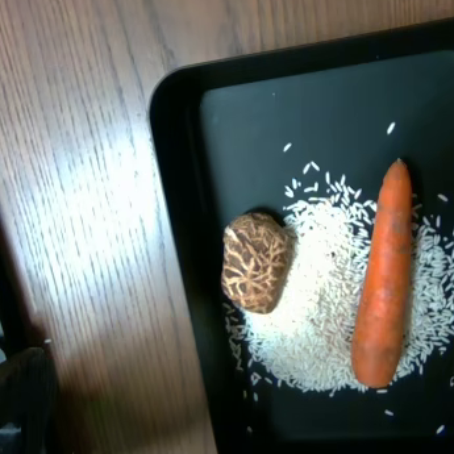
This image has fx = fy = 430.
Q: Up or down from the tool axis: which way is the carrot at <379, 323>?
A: down
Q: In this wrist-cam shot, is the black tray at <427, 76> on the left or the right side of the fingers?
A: right
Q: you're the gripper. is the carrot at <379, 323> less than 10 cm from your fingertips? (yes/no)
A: no
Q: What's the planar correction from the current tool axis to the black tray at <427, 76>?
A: right 0.096 m; up 0.039 m
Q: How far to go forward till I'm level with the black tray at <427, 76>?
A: 0.177 m
